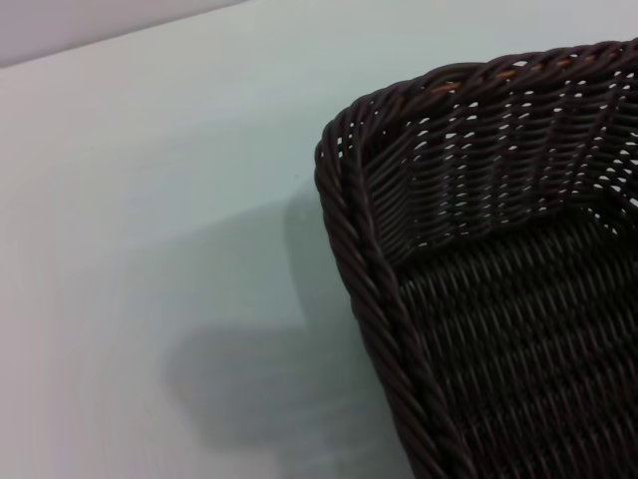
Question: Work out which of the spot at (242, 250) and the spot at (327, 16) is closer to the camera.
Answer: spot at (242, 250)

Question: Camera-to-basket seen at (479, 299) range, in cm? Number only.
Answer: 35.8

Question: How far from the camera would you say the spot at (294, 24) is, in cm? Number only.
Answer: 46.2

